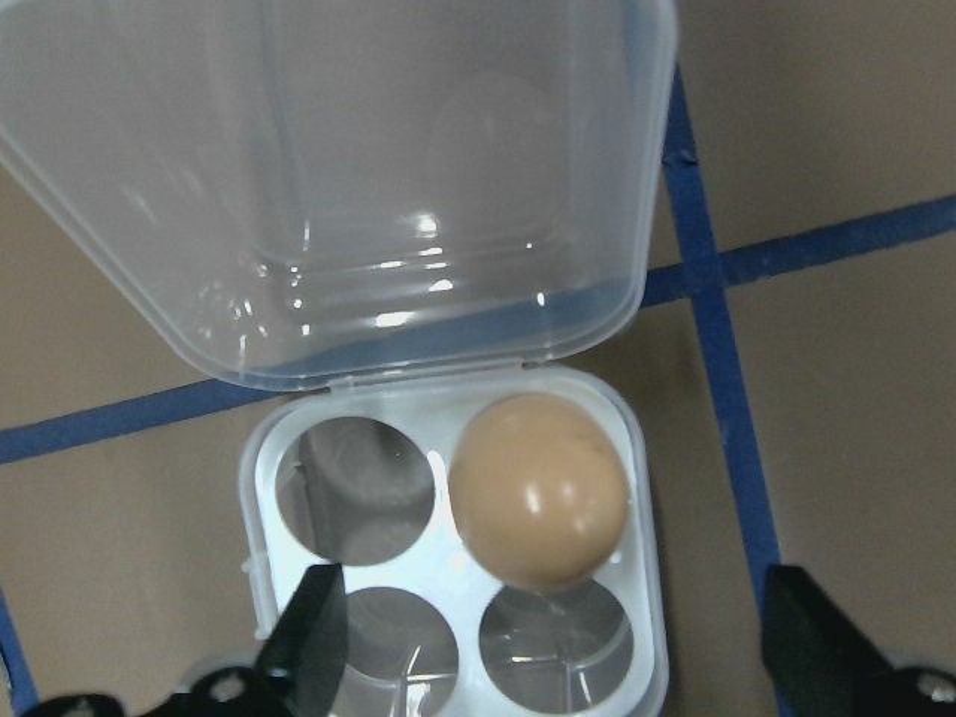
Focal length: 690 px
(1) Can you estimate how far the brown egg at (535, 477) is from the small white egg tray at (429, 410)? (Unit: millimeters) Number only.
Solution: 39
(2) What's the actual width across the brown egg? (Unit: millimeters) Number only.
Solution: 41
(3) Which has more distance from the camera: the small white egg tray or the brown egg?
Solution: small white egg tray
